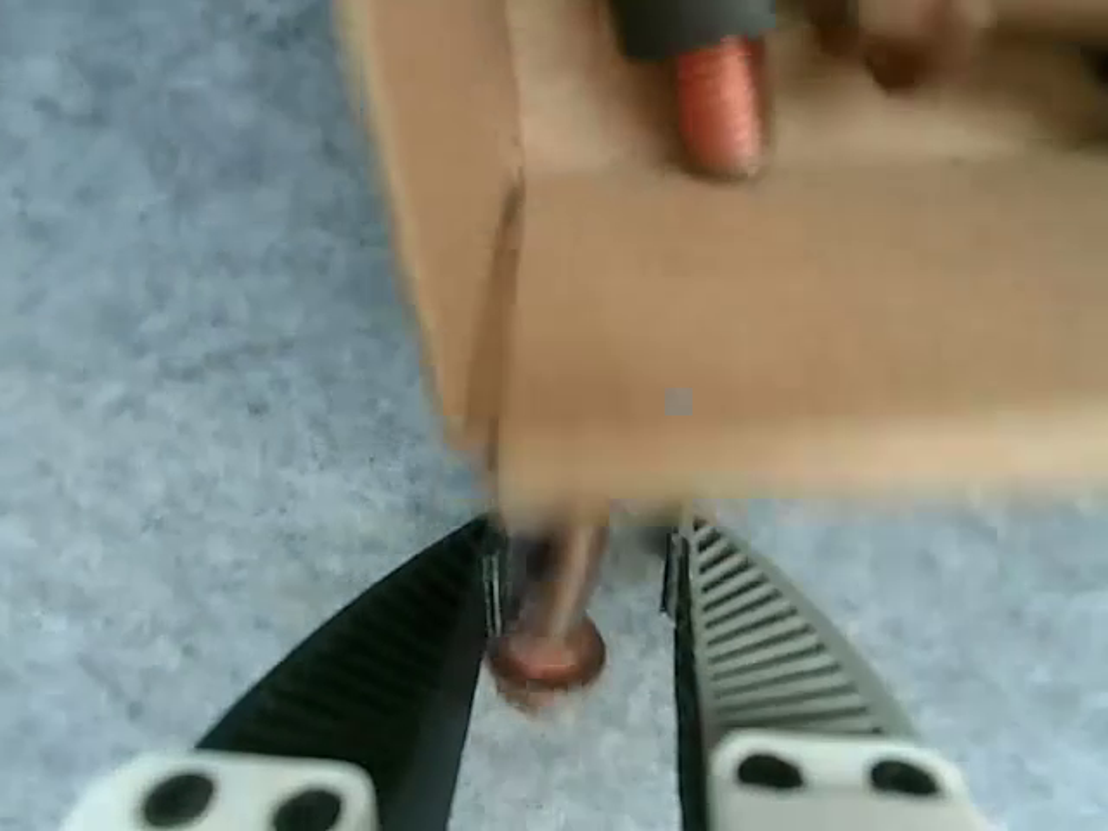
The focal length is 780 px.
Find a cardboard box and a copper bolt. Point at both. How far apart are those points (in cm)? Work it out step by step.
Cardboard box: at (875, 319), depth ≈ 6.3 cm
Copper bolt: at (721, 78), depth ≈ 8.1 cm
Gap across the image ≈ 2.8 cm
Depth gap = 8.1 - 6.3 = 1.8 cm
Total distance = sqrt(gap across the image^2 + depth gap^2) = sqrt(2.8^2 + 1.8^2) = 3.3 cm
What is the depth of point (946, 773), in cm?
7.6
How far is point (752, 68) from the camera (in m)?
0.08
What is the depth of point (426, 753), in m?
0.09
